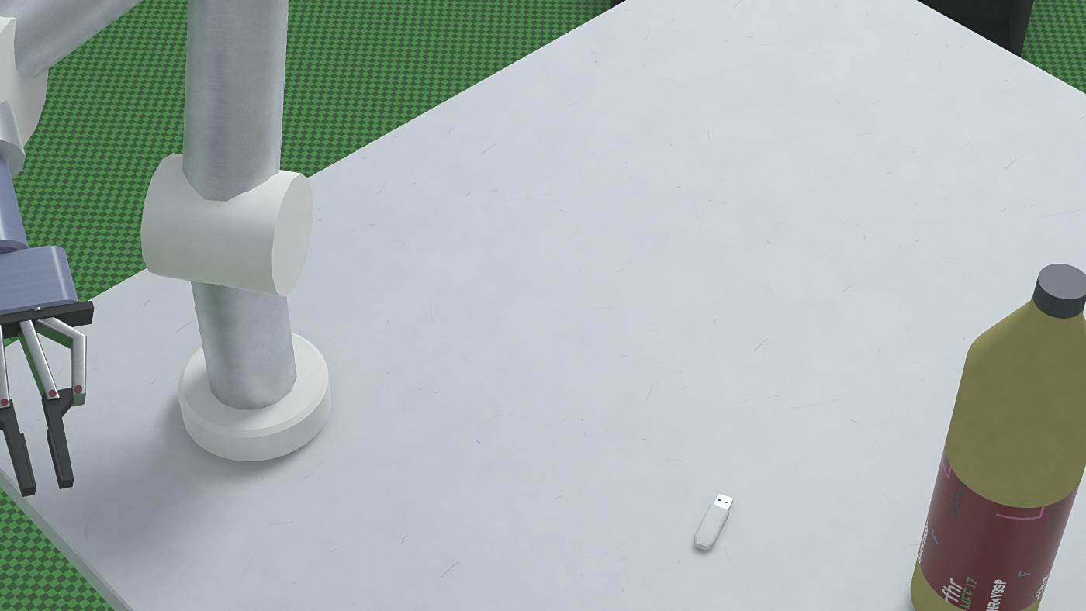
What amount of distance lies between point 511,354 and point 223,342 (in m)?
0.248

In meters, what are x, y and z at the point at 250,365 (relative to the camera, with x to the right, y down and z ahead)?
(-0.212, 0.044, 1.335)

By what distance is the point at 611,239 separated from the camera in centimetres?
155.3

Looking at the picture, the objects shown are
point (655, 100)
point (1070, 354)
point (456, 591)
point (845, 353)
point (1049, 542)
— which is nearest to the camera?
point (1070, 354)

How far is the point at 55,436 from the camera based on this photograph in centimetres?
105.8

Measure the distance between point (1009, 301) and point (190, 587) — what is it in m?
0.694

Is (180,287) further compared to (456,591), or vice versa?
(180,287)

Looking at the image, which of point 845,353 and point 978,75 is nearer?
point 845,353

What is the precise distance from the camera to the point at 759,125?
1.662 meters

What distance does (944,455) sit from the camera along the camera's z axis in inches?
46.83

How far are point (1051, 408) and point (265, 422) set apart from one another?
1.882 ft

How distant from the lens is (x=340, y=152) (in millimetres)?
3087

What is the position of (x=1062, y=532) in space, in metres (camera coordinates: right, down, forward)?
(0.339, 0.148, 1.201)

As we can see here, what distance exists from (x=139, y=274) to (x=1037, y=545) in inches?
29.76

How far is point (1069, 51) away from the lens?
3.295 m

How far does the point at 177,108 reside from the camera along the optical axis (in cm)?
316.8

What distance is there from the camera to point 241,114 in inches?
48.10
